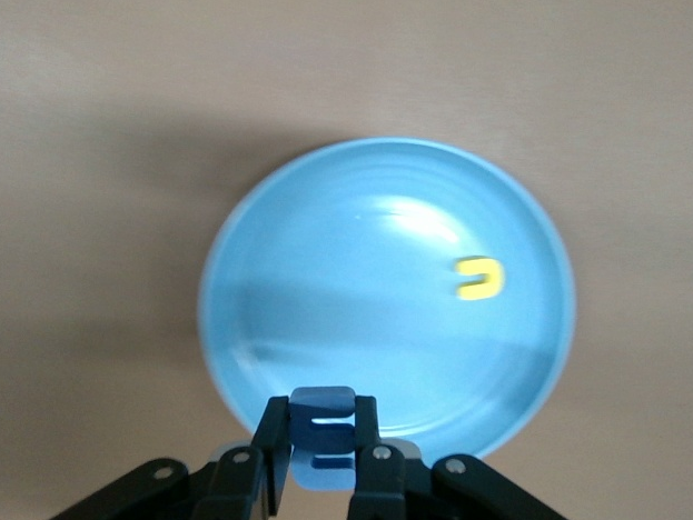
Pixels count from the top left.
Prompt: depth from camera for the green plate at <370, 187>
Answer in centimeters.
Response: Not in this picture.

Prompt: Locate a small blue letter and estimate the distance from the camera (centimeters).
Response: <324, 430>, 14.1 cm

